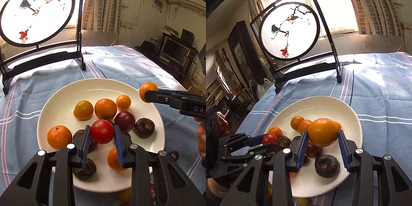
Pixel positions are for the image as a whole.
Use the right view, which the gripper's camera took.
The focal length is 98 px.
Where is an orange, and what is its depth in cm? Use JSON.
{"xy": [323, 132], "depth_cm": 10.8}
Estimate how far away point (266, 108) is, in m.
0.407
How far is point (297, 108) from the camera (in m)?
0.291
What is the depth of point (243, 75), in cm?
134.2
